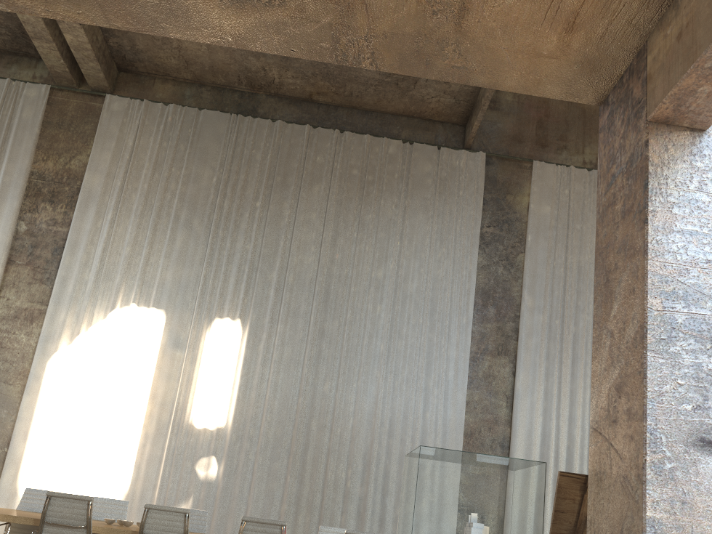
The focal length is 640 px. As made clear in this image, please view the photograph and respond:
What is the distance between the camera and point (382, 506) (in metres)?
10.6

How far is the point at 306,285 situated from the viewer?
39.5 feet

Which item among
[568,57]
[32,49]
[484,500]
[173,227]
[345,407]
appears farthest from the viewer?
[484,500]

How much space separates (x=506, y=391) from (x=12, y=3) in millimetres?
9805

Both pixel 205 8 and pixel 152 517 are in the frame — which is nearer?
pixel 205 8

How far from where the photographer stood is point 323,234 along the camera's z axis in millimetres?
12431

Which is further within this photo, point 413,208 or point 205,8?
point 413,208

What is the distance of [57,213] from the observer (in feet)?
40.7

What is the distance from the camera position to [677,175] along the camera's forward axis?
3.44 meters

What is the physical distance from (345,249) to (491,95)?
3.80m

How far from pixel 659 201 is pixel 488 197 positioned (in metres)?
9.97

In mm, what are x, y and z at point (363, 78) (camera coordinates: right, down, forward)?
(147, -3585, 12909)

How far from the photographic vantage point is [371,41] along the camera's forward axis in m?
4.05

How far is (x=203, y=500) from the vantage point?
1037cm

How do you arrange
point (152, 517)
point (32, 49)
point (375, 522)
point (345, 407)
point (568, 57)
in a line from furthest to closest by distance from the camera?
point (32, 49), point (345, 407), point (375, 522), point (152, 517), point (568, 57)

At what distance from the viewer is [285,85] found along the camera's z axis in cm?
1340

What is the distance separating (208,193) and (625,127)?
32.3ft

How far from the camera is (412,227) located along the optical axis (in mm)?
12664

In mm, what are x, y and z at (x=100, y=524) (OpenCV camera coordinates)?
(-2541, 2546, 6060)

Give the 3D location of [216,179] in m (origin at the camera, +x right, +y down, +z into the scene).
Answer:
(-2.71, -1.67, 12.73)

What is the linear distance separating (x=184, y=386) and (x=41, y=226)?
13.8 feet

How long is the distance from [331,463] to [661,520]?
854cm

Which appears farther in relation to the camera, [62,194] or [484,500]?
[484,500]
